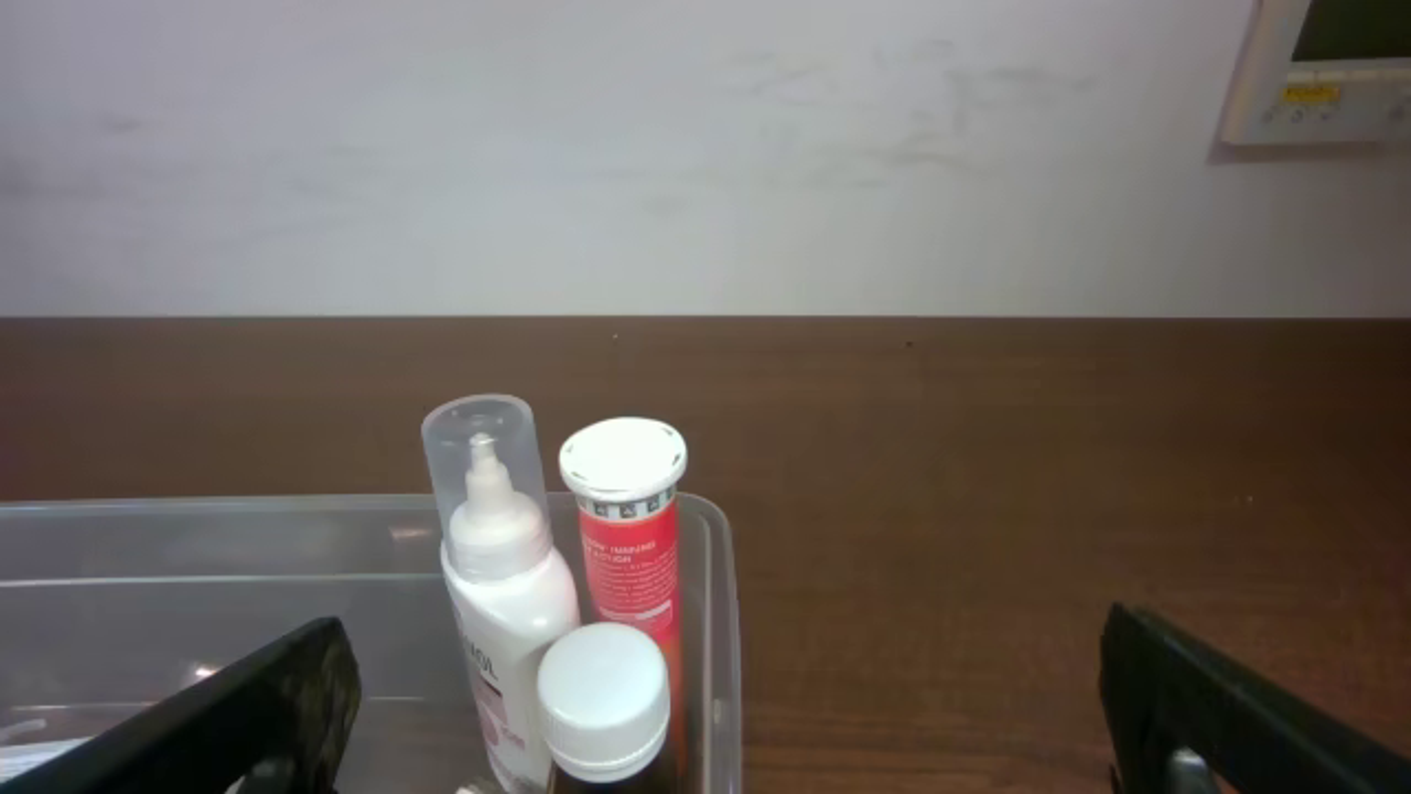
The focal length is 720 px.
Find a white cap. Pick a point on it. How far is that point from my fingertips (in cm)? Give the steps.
Where the fingertips would meet: pixel (697, 657), depth ≈ 9.5 cm
White cap: pixel (605, 693), depth ≈ 15.9 cm
Ahead = object depth - fingertip depth = 15.9 - 9.5 = 6.4 cm
Right of the fingertips ≈ -2.1 cm
Down from the fingertips ≈ 3.2 cm
Total distance = √(ahead² + right² + down²) = √(6.4² + (-2.1)² + 3.2²) = 7.5 cm
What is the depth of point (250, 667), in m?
0.07
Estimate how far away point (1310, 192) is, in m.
0.57
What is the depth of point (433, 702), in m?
0.29
